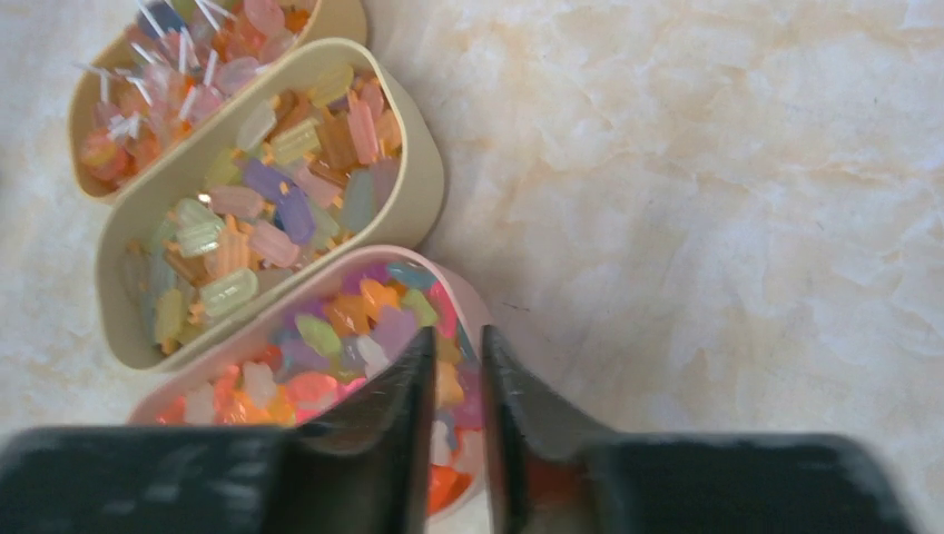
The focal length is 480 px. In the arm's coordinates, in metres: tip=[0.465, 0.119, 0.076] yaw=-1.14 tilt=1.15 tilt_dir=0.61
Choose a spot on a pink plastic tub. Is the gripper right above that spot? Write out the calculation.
Pink plastic tub: pixel (241, 347)
Where the gripper would land: (513, 351)
Offset right in the image ≈ -0.116 m
Offset up in the image ≈ 0.002 m
Image right, in the arm's axes = (cos(yaw), sin(yaw)) = (cos(-1.14), sin(-1.14)) = (0.418, -0.909)
Image up, in the arm's axes = (-sin(yaw), cos(yaw)) = (0.909, 0.418)
Move = offset right × image right + offset up × image up = -0.116 × (0.418, -0.909) + 0.002 × (0.909, 0.418) = (-0.047, 0.106) m
New position = tip + move = (0.465, 0.119) + (-0.047, 0.106) = (0.418, 0.225) m
Distance to move = √((-0.047)² + 0.106²) = 0.116 m
Lined up (within 0.02 m)? 0.116 ≥ 0.02, so no
